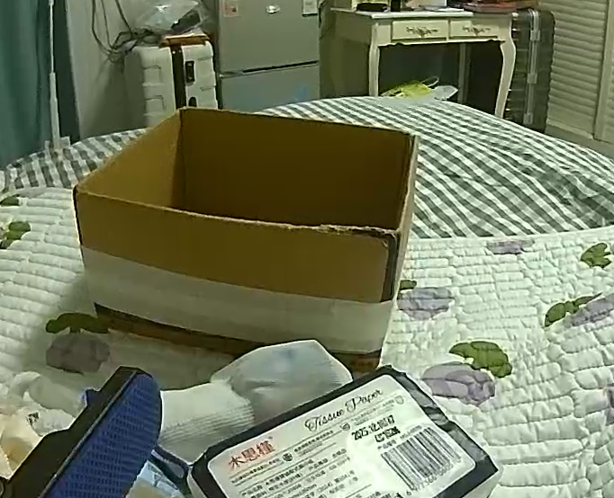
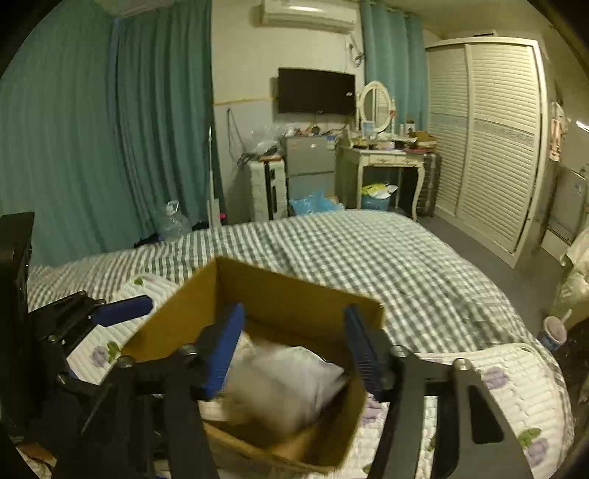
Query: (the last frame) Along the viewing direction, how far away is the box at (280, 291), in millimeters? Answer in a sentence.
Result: The box at (280, 291) appears at a camera distance of 268 millimetres.
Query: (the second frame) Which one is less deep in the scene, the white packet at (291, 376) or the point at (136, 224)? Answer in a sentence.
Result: Of the white packet at (291, 376) and the point at (136, 224), the one in front from the camera's view is the white packet at (291, 376).
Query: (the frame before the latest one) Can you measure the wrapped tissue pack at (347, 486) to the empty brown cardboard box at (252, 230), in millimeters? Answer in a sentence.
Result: The wrapped tissue pack at (347, 486) and the empty brown cardboard box at (252, 230) are 158 millimetres apart.
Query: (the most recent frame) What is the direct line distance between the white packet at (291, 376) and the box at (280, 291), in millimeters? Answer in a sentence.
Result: distance from the white packet at (291, 376) to the box at (280, 291) is roughly 103 millimetres
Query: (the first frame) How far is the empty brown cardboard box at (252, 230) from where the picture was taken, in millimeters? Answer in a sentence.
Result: The z-distance from the camera to the empty brown cardboard box at (252, 230) is 319 millimetres.
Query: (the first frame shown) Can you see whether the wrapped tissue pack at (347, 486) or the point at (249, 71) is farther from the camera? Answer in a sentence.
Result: Between the wrapped tissue pack at (347, 486) and the point at (249, 71), the one lying at greater depth is the point at (249, 71).
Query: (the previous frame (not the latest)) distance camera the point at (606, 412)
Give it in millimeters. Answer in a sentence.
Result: The camera sees the point at (606, 412) at a depth of 284 millimetres.
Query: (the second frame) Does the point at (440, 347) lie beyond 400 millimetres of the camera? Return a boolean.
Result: False
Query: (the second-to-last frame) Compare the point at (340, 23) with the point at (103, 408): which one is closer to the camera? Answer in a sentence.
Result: Of the two, the point at (340, 23) and the point at (103, 408), the one nearest the camera is the point at (103, 408).
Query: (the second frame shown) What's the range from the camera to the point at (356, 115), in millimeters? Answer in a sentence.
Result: The camera is separated from the point at (356, 115) by 1813 millimetres.
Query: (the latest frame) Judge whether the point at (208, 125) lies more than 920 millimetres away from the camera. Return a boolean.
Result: True
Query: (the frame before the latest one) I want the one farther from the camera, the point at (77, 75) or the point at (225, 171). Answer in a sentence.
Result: Comparing the point at (77, 75) with the point at (225, 171), the object at greater depth is the point at (77, 75).
